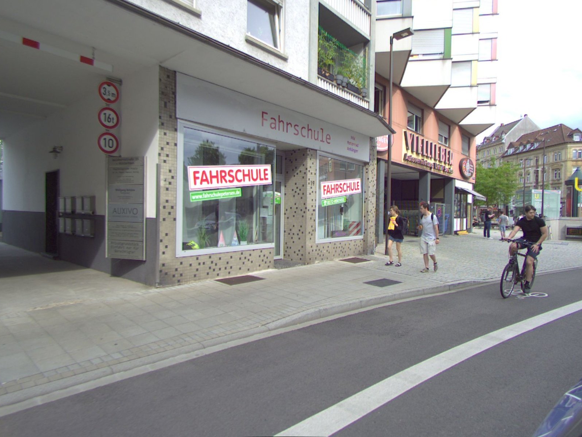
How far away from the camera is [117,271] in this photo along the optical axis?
7316mm

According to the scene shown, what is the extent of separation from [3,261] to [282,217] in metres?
7.07

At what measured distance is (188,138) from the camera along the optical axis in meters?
7.65

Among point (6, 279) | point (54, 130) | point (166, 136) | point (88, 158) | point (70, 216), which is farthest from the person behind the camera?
point (54, 130)

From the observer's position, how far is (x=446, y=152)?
21187 mm

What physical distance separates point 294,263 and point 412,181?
18188 millimetres

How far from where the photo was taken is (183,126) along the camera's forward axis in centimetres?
656

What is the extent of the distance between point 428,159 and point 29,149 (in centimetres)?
1725

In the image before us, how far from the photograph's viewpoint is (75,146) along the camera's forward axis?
8821 millimetres

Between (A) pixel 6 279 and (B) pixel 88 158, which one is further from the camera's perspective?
(B) pixel 88 158

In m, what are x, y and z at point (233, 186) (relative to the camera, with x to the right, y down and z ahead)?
(-1.37, -0.72, 8.58)

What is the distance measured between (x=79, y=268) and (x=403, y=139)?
14.1 metres

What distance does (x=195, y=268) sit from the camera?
688 cm

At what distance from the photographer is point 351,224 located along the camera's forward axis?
12.0 m

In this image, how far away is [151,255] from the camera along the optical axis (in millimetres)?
6420

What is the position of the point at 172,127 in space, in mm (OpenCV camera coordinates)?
(-2114, -1561, 6414)

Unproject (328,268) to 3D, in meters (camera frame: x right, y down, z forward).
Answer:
(0.92, 1.19, 8.98)

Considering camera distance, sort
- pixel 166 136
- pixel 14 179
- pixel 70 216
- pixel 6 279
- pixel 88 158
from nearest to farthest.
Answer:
pixel 166 136
pixel 6 279
pixel 88 158
pixel 70 216
pixel 14 179

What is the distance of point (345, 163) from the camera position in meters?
12.3

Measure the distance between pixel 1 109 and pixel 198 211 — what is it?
256 inches

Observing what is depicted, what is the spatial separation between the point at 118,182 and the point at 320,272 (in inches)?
181

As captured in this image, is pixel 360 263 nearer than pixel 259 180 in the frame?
No

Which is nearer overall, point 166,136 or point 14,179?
point 166,136
